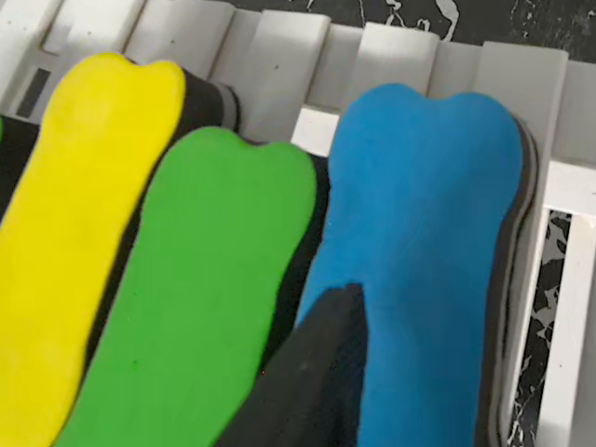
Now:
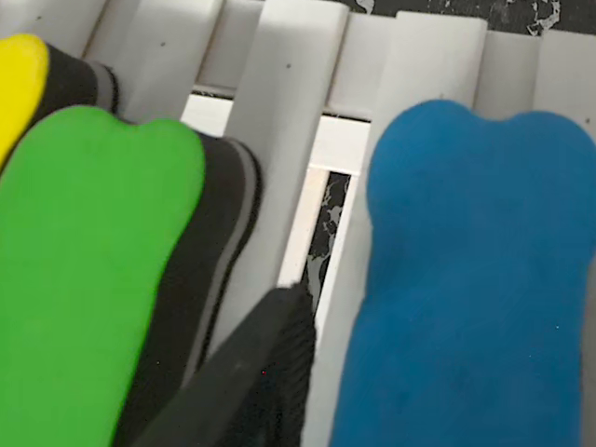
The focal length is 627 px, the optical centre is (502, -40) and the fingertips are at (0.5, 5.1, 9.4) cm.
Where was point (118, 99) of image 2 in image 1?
[240, 117]
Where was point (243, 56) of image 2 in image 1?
[345, 80]
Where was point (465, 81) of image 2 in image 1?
[547, 109]
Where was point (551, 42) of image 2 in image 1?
out of view
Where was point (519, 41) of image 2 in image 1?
out of view
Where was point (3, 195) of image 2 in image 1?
[151, 201]
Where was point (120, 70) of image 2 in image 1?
[240, 90]
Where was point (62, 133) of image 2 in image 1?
[198, 150]
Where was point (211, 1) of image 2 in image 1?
[317, 30]
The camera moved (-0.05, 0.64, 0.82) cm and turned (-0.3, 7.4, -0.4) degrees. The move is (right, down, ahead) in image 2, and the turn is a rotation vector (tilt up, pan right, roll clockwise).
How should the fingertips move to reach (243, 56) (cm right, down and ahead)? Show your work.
In image 1: (345, 80)
Lens distortion: small, but non-square pixels can throw off triangulation
Estimated depth ≈ 13.9 cm
Right of the camera = (x - centre x) × depth / focal length = (243 - 502) × 13.9 / 627 = -5.7 cm
Down from the camera = (y - centre y) × depth / focal length = (56 - (-40)) × 13.9 / 627 = 2.1 cm
From the fingertips = (right, down, depth) - fingertips = (-5.7, 2.1, 13.9) - (0.5, 5.1, 9.4) = (-6.2, -3.0, 4.5) cm
Between the fingers? no
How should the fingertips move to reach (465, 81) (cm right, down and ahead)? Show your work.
In image 1: (547, 109)
Lens distortion: small
With the camera's turn undone = (547, 109) rotated by (0.3, -7.4, 0.4) degrees = (465, 105)
Shift in y = 105 - 81 = 24 px
Pixels from centre = 105 - (-40) = 145 px
Depth = (focal length × move down - pixels from centre × move ahead) / shift = (627 × 0.64 - 145 × 0.82) / 24 = (401.28 - 118.9) / 24 = 282.38 / 24 = 11.8 cm
Right of the camera ≈ -0.7 cm
Down from the camera ≈ 2.1 cm
From the fingertips = (right, down, depth) - fingertips = (-0.7, 2.1, 11.8) - (0.5, 5.1, 9.4) = (-1.2, -3.0, 2.4) cm
Between the fingers? no
